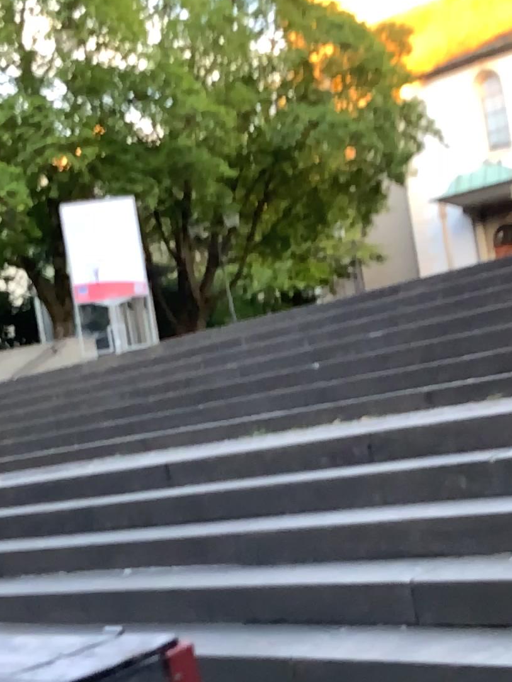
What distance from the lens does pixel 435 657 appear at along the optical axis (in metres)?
2.81

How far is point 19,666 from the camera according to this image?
1.82 metres

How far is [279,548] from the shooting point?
3.80m

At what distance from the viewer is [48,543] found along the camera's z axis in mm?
4950

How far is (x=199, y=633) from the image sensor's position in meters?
3.56

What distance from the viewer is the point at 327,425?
16.2 feet

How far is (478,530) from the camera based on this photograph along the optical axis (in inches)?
131

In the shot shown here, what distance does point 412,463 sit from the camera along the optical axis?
4.07 meters

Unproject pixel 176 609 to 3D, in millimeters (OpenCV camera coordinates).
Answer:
(-310, 1049, 3889)

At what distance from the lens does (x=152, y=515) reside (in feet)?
15.6
